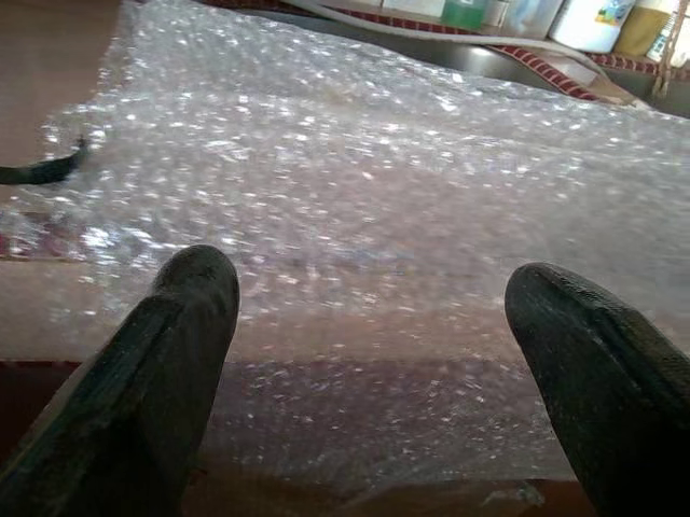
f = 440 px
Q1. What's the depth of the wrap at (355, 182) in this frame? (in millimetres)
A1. 170 millimetres

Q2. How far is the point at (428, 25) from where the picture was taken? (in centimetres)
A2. 61.9 centimetres

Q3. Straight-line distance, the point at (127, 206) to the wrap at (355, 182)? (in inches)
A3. 3.2 inches

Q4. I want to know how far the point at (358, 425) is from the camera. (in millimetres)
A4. 207 millimetres

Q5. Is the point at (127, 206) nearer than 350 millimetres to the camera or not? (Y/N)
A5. Y

